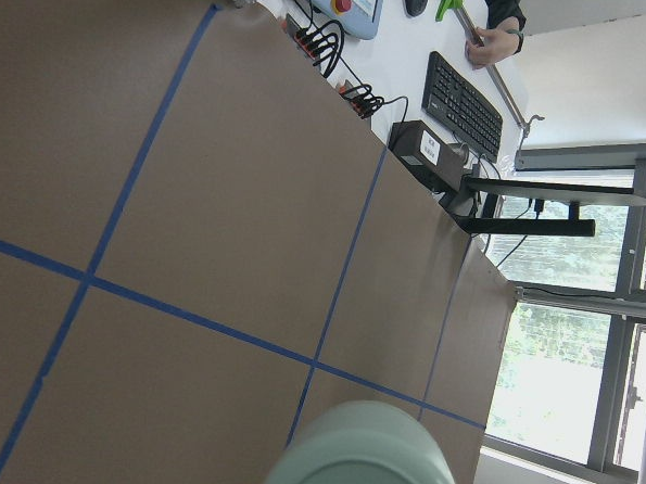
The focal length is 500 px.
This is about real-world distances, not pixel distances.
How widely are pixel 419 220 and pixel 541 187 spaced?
24.6 centimetres

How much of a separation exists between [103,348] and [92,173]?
184mm

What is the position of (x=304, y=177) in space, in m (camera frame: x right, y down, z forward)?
(-0.027, -0.095, 0.744)

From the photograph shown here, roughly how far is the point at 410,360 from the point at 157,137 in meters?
0.690

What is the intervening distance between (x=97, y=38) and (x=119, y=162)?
123 mm

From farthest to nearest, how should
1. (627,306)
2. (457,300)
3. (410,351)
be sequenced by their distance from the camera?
1. (627,306)
2. (457,300)
3. (410,351)

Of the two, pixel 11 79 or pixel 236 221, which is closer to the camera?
pixel 11 79

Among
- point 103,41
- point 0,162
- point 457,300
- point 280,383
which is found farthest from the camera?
point 457,300

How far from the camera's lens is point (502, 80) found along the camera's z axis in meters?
1.507

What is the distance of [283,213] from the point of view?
71.7cm

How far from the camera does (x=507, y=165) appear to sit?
62.89 inches

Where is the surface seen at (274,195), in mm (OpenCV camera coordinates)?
(-68, -64, 701)

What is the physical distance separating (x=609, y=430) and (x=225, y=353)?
2.376m

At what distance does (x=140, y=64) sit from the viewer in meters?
0.538

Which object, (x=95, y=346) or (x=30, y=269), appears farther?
(x=95, y=346)

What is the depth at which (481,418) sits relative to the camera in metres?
1.328

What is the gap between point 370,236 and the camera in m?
0.883

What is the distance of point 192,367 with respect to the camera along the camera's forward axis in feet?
2.026

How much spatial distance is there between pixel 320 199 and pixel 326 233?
0.056 meters

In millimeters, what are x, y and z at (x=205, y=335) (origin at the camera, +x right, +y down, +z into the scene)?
(-147, 118, 630)

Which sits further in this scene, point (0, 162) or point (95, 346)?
point (95, 346)

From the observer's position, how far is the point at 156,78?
553mm

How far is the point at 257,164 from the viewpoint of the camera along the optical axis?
673mm
